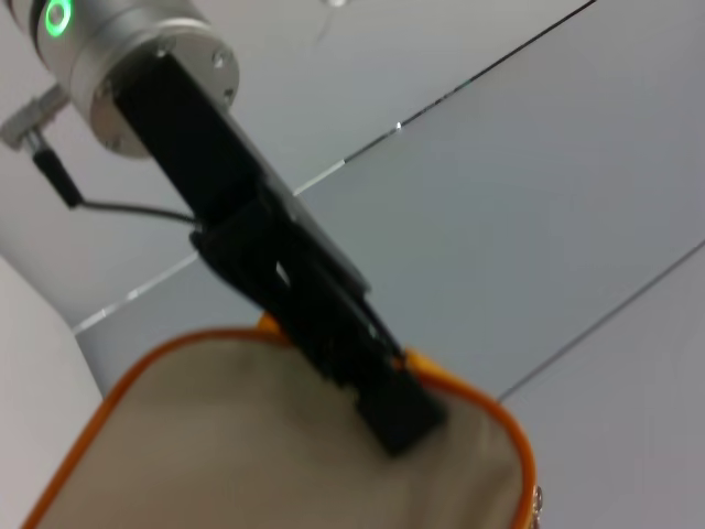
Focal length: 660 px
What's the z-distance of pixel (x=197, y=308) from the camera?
30.7 inches or so.

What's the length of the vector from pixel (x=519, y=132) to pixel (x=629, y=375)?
Looks like 13.7 inches.

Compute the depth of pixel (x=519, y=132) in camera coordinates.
About 31.4 inches from the camera.

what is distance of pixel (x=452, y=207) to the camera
Maybe 29.5 inches.

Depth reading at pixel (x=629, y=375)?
Around 21.9 inches.

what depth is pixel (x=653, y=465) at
Estimated at 19.8 inches.

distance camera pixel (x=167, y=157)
It's 7.4 inches away.

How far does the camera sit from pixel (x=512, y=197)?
I'd estimate 28.8 inches.

